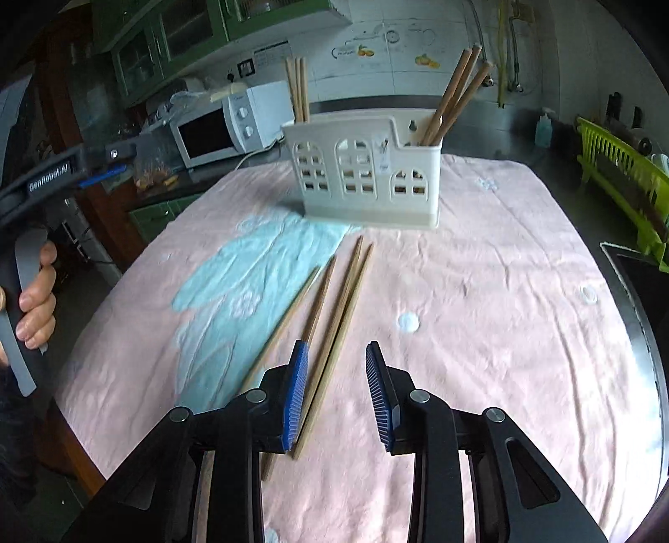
What's the depth to the cream utensil holder @ (364, 176)? Give it in centimeters. Answer in a sentence.
Measured from the camera, the cream utensil holder @ (364, 176) is 28.6 cm away.
Figure out whether the pink towel @ (481, 293) or the point at (540, 173) is nearer the camera. Answer in a sentence.
Of the two, the point at (540, 173) and the pink towel @ (481, 293), the one nearest the camera is the pink towel @ (481, 293).
what depth is the point at (137, 372) at
Give it in centimeters. Answer in a sentence.
The depth at the point at (137, 372) is 22.5 cm.
Please tell me the depth of the point at (375, 132) as seen from the camera. Give it in centimeters. Answer in a sentence.
The picture puts the point at (375, 132) at a depth of 23.9 cm.
The point at (431, 330) is how far from the camera? Give it in centimeters. Answer in a sentence.
Measured from the camera, the point at (431, 330) is 21.1 cm away.
What's the range from the camera to the point at (476, 165)? Give it in centimeters. Answer in a sentence.
The point at (476, 165) sits 44.1 cm from the camera.
Give the depth of the point at (148, 324) relative to the camera. Give it in centimeters. Answer in a sentence.
Relative to the camera, the point at (148, 324) sits at a depth of 27.6 cm.
